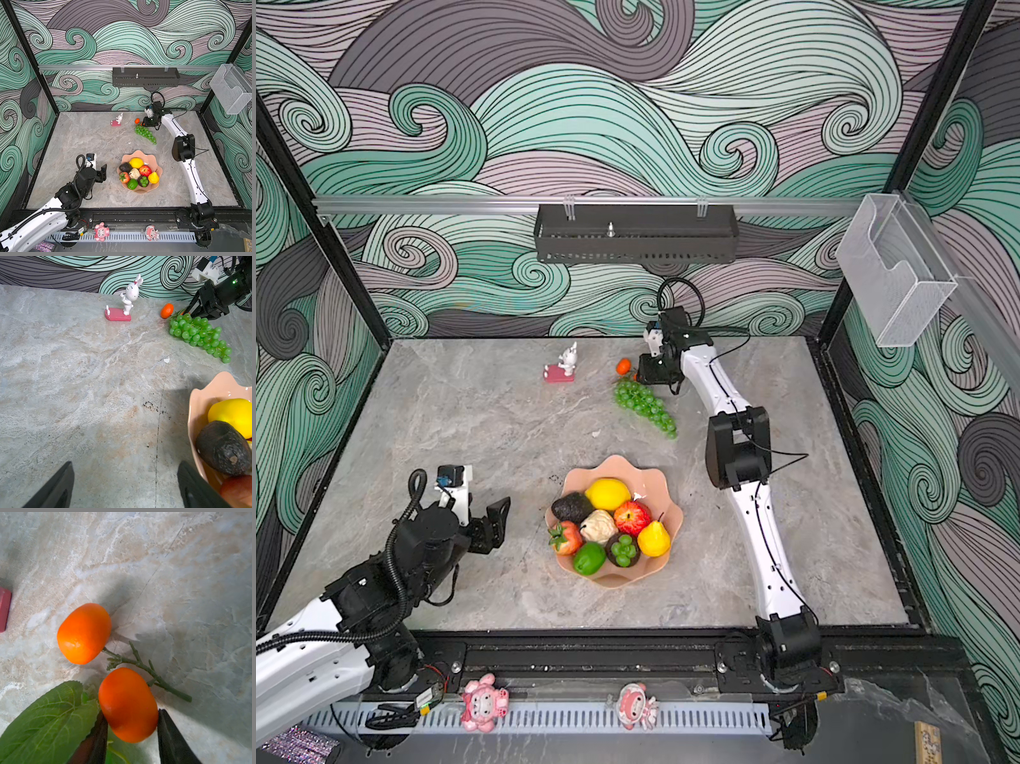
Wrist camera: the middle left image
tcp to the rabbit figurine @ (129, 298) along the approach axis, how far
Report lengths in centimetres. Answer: Approx. 37.8 centimetres.
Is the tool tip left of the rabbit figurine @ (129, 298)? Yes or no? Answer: Yes.
